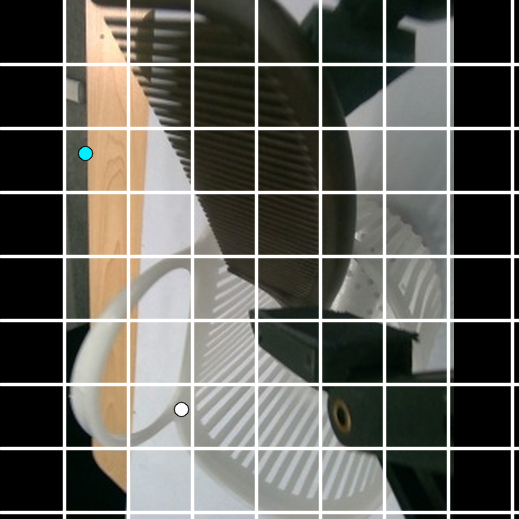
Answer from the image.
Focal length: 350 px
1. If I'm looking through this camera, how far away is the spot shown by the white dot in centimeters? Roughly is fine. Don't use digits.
seventeen centimetres
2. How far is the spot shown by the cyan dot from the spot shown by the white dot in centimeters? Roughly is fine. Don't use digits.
one hundred thirty-three centimetres
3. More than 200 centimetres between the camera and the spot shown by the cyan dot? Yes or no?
no
